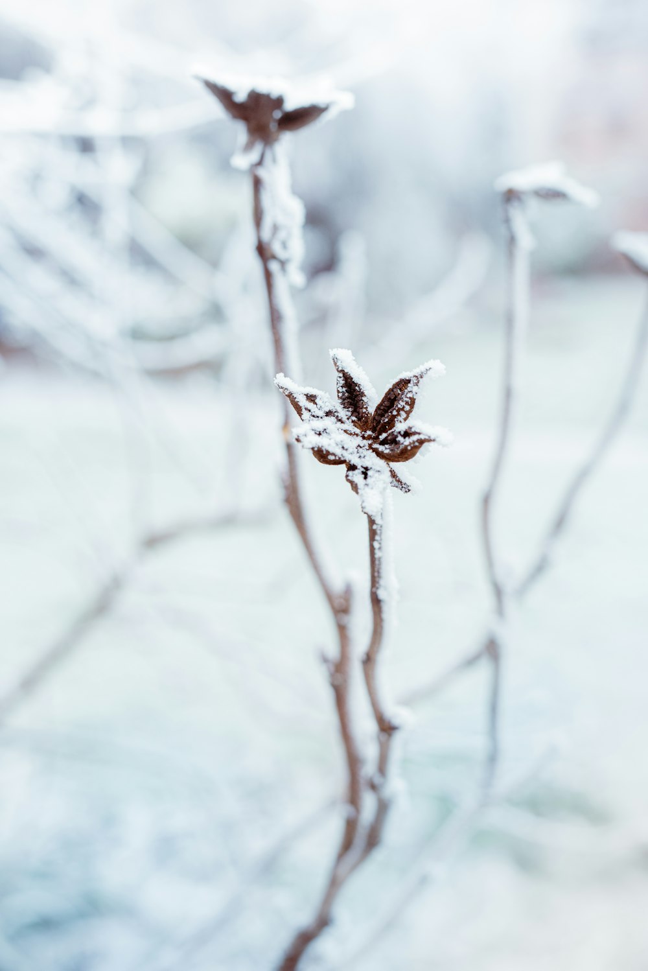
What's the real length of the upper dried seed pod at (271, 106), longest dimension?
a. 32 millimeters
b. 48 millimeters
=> a
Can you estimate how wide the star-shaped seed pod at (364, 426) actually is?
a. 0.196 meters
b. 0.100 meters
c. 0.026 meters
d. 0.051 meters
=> c
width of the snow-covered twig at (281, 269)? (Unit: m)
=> 0.005 meters.
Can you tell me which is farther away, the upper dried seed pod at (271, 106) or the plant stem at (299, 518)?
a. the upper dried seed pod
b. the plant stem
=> b
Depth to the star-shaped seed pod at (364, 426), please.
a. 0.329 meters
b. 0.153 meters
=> b
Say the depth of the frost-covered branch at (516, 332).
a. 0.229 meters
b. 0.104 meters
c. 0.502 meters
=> a
